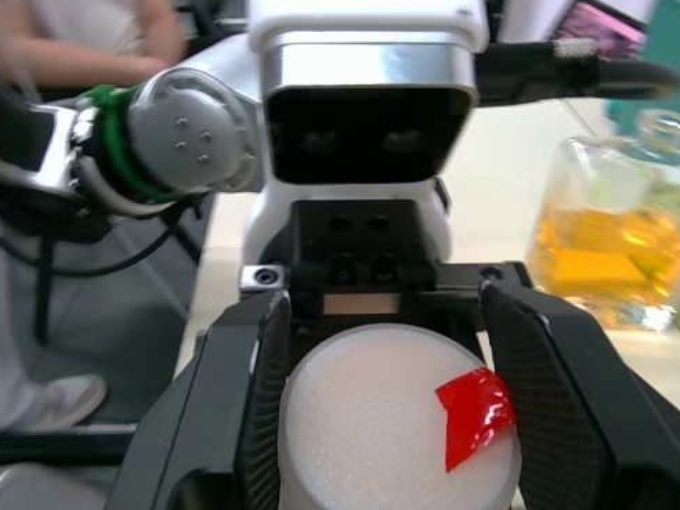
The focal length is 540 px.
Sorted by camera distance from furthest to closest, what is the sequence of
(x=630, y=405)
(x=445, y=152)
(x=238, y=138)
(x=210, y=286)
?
(x=210, y=286)
(x=238, y=138)
(x=445, y=152)
(x=630, y=405)

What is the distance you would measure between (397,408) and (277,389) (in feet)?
0.065

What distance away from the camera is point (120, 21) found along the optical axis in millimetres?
1034

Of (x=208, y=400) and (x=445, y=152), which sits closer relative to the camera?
(x=208, y=400)

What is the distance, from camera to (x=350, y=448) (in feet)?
0.270

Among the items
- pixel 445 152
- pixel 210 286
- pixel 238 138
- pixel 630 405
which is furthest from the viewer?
pixel 210 286

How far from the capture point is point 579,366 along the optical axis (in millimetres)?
69

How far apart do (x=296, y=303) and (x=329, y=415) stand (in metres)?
0.046

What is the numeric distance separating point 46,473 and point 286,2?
0.412 metres

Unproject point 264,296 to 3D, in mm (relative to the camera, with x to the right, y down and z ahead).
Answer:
(-13, 7, 96)

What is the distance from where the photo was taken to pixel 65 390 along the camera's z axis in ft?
3.450

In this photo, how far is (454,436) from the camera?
0.270 feet

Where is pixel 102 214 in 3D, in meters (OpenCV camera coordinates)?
(-0.127, -0.021, 0.288)

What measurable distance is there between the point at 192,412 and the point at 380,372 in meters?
0.037

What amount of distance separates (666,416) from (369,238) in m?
0.082

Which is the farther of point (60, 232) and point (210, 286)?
point (210, 286)

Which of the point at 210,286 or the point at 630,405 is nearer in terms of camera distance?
the point at 630,405

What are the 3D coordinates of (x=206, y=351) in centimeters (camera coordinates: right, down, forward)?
(-1.9, 1.4, 7.6)

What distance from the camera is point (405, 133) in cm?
11.8

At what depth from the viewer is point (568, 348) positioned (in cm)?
7.2

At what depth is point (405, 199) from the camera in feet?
0.470

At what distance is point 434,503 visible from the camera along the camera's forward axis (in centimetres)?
7.9

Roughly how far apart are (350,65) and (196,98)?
0.145 metres
